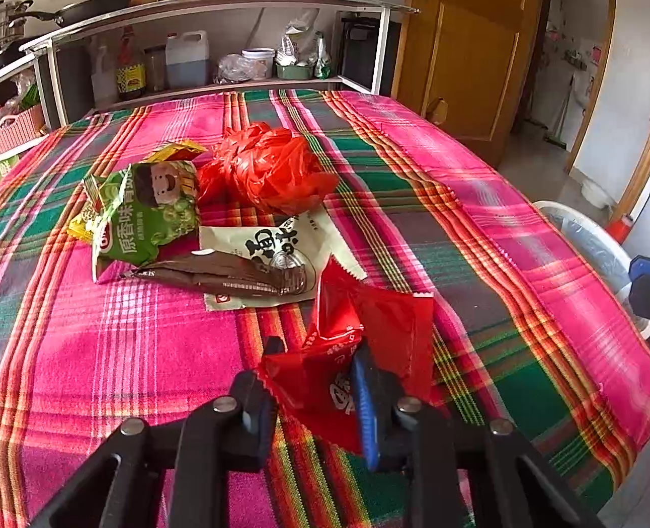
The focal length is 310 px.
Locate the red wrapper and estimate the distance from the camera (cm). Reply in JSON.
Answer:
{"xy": [384, 331], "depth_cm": 13.4}

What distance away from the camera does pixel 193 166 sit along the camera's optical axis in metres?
0.181

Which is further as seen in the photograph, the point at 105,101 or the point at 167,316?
the point at 105,101

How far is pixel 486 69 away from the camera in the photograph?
102.3 cm

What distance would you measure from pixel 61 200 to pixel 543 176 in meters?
2.369

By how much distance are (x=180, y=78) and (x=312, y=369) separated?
117.4cm

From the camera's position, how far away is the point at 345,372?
10.6 cm

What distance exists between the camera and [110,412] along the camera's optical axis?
0.093 metres

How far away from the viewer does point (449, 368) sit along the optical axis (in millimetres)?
127

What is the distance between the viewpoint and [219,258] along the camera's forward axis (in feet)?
0.471

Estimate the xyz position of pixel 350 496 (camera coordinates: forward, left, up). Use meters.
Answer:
(0.086, -0.010, -0.081)

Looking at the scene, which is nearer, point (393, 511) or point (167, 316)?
point (393, 511)

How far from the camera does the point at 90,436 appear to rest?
3.26 inches

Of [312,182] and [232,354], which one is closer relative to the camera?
[232,354]

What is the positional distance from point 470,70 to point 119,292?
4.597 ft

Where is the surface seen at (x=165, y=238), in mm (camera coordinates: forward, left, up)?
(157, 89, 14)

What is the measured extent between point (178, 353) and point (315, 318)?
0.062 meters

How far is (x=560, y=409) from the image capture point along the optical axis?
108 mm
